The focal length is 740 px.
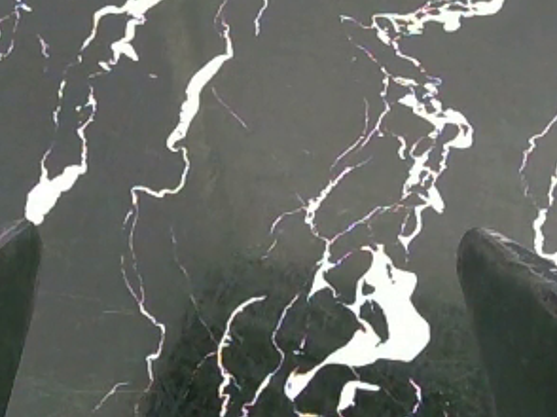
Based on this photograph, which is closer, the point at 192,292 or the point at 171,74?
the point at 192,292

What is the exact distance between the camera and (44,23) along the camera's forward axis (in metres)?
0.303

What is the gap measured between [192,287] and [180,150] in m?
0.054

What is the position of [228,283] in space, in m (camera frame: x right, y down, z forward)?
(-0.017, 0.024, 0.244)

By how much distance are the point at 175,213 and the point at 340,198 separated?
5.8 cm

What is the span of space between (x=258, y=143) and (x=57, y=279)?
86 mm

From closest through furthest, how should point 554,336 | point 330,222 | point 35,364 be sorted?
point 554,336, point 35,364, point 330,222

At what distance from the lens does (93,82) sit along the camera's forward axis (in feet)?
0.940

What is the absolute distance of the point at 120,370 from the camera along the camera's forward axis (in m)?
0.231

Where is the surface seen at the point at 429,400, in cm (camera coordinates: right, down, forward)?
(4.5, 5.7, 22.5)

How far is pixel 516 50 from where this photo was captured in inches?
11.43

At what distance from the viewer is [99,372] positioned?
23.1 centimetres

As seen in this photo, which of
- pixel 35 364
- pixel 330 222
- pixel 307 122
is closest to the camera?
pixel 35 364

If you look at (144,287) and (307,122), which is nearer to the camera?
(144,287)

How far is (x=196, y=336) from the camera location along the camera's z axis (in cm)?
23.6

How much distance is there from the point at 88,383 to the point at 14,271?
0.339 ft

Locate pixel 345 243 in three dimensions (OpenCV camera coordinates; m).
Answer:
(0.022, 0.011, 0.251)

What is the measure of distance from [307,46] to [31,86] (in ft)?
0.364

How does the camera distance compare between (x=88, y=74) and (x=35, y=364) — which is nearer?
(x=35, y=364)

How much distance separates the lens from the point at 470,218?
0.254m

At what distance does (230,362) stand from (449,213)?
9.0 cm

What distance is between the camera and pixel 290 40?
295mm

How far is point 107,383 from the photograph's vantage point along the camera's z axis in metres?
0.229
